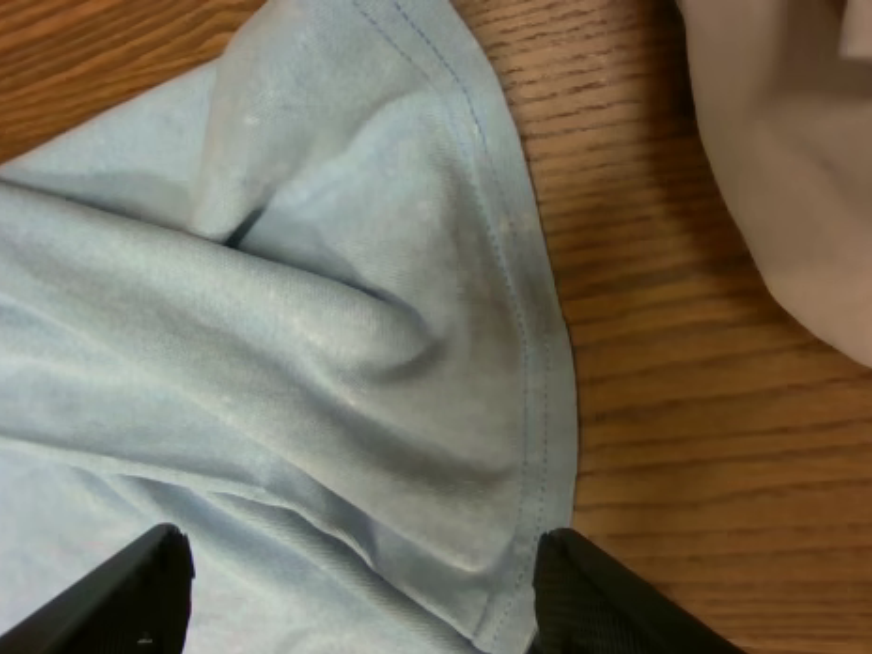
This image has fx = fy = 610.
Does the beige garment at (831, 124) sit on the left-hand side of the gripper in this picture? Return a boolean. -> False
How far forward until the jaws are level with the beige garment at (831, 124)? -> Around 0.034 m forward.
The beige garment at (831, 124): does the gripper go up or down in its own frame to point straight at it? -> You'd move up.
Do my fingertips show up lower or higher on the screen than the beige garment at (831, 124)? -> In the shot, the fingertips appear lower than the beige garment at (831, 124).
